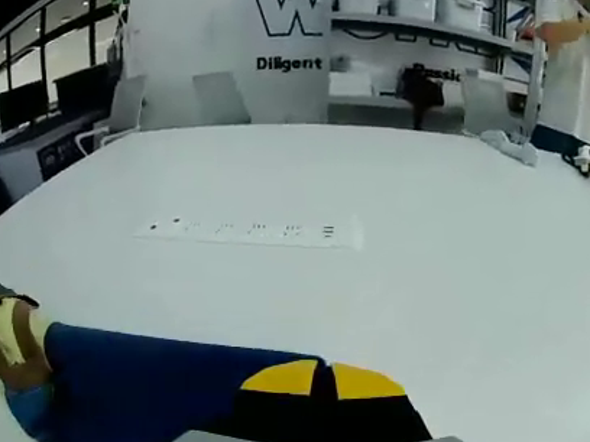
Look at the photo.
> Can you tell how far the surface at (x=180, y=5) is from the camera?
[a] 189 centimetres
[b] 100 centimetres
a
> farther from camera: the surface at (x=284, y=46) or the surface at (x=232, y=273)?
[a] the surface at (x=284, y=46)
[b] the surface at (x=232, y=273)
a
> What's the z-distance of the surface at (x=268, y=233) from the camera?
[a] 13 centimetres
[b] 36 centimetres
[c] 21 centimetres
b
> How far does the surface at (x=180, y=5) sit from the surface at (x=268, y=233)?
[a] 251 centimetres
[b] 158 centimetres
a
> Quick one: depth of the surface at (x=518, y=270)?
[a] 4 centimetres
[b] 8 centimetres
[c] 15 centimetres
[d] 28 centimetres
d
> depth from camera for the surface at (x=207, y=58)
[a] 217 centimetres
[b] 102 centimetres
a
